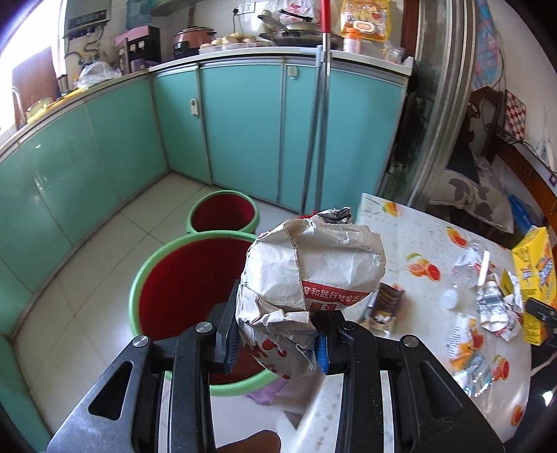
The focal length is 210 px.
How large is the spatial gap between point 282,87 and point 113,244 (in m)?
1.10

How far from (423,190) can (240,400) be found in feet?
2.63

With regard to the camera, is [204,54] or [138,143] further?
[138,143]

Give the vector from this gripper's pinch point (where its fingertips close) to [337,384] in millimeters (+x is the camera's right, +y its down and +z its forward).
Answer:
(77, 156, 74)

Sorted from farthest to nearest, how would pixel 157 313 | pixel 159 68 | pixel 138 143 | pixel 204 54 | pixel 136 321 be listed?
pixel 138 143, pixel 159 68, pixel 204 54, pixel 157 313, pixel 136 321

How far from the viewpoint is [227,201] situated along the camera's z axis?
80.5cm

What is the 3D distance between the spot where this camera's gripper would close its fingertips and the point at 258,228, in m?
0.88

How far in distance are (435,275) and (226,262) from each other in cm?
39.6

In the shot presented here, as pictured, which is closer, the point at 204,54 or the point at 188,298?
the point at 188,298

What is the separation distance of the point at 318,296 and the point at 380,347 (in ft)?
0.11

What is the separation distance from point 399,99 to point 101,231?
154.8cm

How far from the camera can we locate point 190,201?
3.771 ft

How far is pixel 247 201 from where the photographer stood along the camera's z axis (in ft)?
2.52

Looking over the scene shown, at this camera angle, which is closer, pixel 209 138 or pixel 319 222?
pixel 319 222

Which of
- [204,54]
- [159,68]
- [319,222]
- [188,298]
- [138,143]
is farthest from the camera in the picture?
[138,143]

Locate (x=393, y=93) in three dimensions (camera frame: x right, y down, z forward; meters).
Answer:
(0.379, -0.432, 0.505)

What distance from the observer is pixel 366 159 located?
711 millimetres

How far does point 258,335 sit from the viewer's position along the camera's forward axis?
7.6cm

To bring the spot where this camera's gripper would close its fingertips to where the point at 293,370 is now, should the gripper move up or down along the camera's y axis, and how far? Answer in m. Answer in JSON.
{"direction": "down", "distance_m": 0.029}

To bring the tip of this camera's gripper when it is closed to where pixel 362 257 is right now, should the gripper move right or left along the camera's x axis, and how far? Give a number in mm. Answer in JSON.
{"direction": "right", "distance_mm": 34}

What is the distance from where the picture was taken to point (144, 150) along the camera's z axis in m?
1.09

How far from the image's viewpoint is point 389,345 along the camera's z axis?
0.214 feet

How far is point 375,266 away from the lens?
75 millimetres

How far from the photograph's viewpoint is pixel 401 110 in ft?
1.74

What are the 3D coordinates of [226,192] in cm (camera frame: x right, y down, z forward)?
(-18.2, -14.0, 79.1)

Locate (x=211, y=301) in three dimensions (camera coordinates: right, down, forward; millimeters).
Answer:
(-133, 152, 421)

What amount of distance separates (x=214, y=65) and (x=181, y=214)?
0.77 meters
